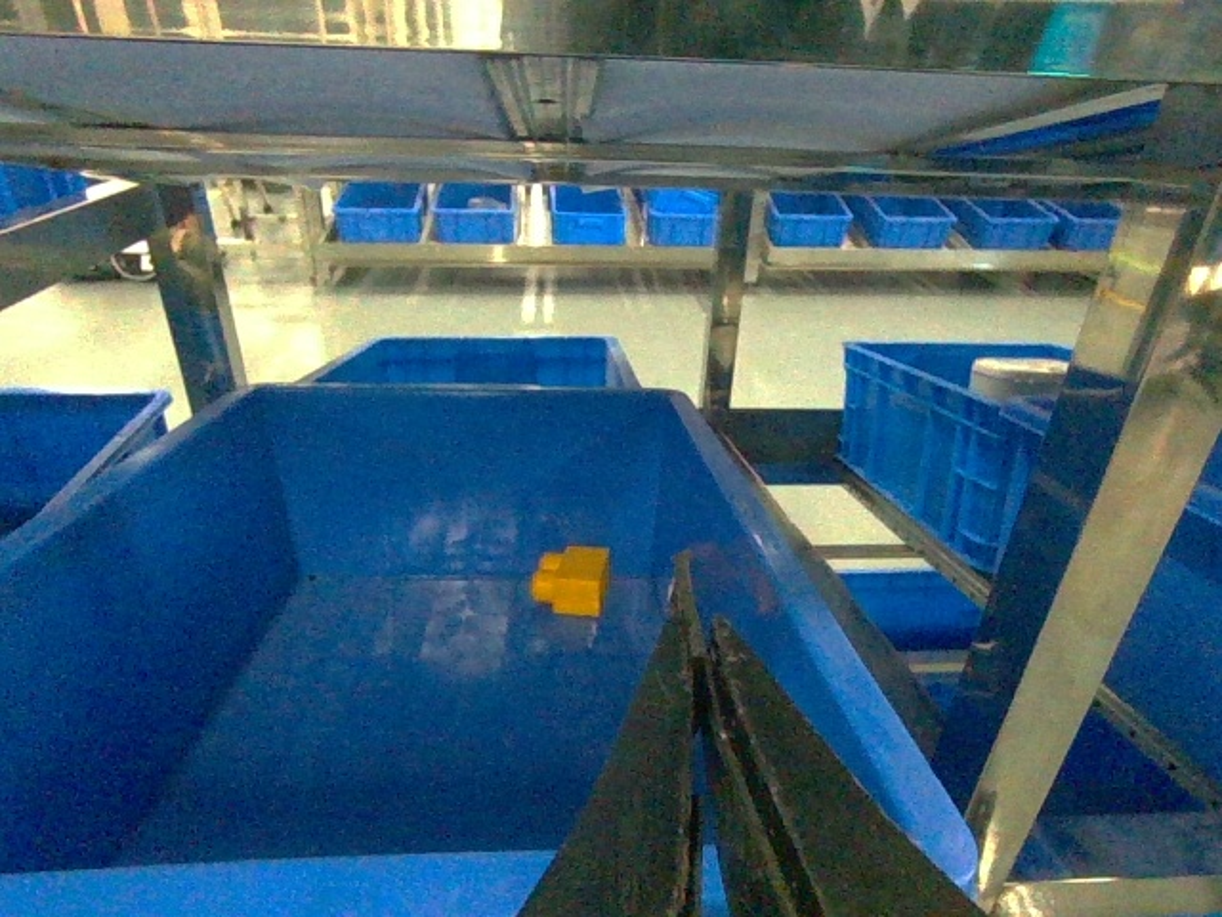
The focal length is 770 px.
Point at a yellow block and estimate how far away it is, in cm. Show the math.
Position in the image: (573, 579)
Edges: (532, 577), (608, 584)
Apparent size = sqrt((608 - 532)^2 + (584 - 577)^2) = 76 px
Real size: about 6.3 cm
Distance from the camera = focal length * real size / apparent size = 770 * 6.3 / 76 = 63.8 cm
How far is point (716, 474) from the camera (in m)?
0.46
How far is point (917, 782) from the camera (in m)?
0.22
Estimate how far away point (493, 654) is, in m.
0.56
